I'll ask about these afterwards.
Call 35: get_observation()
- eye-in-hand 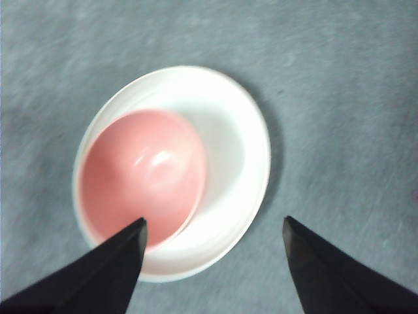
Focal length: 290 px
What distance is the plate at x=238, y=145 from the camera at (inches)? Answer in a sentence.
The camera is separated from the plate at x=238, y=145 by 11.3 inches.
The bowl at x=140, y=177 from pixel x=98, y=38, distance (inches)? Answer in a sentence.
The bowl at x=140, y=177 and pixel x=98, y=38 sit about 8.1 inches from each other.
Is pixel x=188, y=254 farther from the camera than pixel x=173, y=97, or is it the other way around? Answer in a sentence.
Of the two, pixel x=188, y=254 and pixel x=173, y=97, the farther is pixel x=173, y=97.
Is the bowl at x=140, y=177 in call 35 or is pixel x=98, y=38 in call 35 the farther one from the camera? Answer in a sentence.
As for the bowl at x=140, y=177 in call 35 and pixel x=98, y=38 in call 35, the farther away is pixel x=98, y=38 in call 35.
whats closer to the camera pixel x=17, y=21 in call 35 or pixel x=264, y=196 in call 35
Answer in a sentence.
Between pixel x=17, y=21 in call 35 and pixel x=264, y=196 in call 35, the lens is nearest to pixel x=264, y=196 in call 35.
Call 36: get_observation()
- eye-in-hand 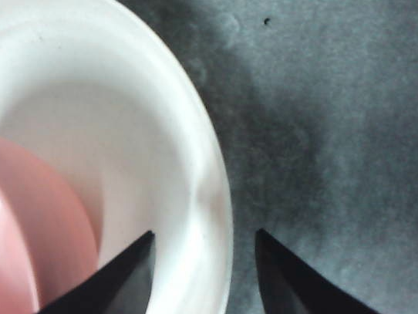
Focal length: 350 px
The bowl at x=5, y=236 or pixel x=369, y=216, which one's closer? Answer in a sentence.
Between pixel x=369, y=216 and the bowl at x=5, y=236, the one that comes first in depth is pixel x=369, y=216.
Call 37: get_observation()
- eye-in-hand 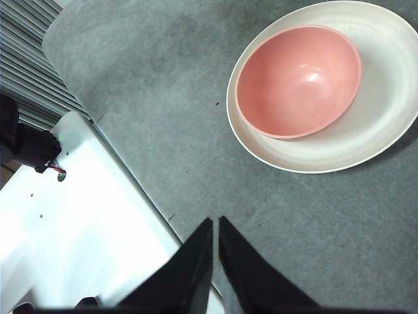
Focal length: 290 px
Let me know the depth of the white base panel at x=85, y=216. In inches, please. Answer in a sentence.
The white base panel at x=85, y=216 has a depth from the camera of 16.9 inches.
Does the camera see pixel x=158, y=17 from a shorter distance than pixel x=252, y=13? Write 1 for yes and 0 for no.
0
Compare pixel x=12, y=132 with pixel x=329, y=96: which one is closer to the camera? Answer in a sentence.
In this photo, of pixel x=12, y=132 and pixel x=329, y=96, the one closer to the camera is pixel x=329, y=96.
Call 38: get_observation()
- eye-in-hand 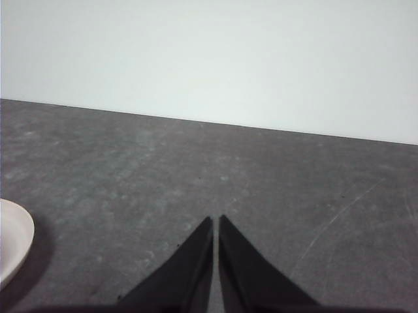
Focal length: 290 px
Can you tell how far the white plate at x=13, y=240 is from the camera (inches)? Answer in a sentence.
The estimated depth of the white plate at x=13, y=240 from the camera is 12.2 inches.
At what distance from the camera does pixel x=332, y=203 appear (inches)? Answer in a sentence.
As far as I can tell, pixel x=332, y=203 is 17.4 inches from the camera.
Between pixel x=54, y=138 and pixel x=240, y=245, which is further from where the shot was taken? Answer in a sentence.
Ranking pixel x=240, y=245 and pixel x=54, y=138 by depth, the farther comes out as pixel x=54, y=138.
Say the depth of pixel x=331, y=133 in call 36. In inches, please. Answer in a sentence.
The estimated depth of pixel x=331, y=133 in call 36 from the camera is 5.1 inches.
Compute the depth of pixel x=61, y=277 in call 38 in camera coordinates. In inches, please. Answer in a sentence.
From where the picture was taken, pixel x=61, y=277 in call 38 is about 11.3 inches away.
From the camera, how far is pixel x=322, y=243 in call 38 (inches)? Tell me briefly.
Pixel x=322, y=243 in call 38 sits 14.2 inches from the camera.
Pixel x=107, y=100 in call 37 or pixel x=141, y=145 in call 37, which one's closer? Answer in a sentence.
Of pixel x=107, y=100 in call 37 and pixel x=141, y=145 in call 37, the one nearer the lens is pixel x=141, y=145 in call 37.
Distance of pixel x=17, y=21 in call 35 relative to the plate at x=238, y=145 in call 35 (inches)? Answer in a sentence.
In the real scene, the plate at x=238, y=145 in call 35 and pixel x=17, y=21 in call 35 are separated by 15.9 inches, point to point.
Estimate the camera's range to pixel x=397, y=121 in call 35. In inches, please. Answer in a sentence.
Pixel x=397, y=121 in call 35 has a depth from the camera of 10.1 inches.
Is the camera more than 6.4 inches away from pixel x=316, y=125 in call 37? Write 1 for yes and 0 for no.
1
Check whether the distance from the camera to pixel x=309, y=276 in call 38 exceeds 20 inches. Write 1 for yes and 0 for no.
0
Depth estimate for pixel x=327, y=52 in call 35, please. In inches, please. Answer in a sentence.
The camera sees pixel x=327, y=52 in call 35 at a depth of 11.5 inches.
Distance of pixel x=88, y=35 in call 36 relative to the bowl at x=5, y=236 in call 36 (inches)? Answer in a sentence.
Going straight from the bowl at x=5, y=236 in call 36 to pixel x=88, y=35 in call 36 covers 4.2 inches.
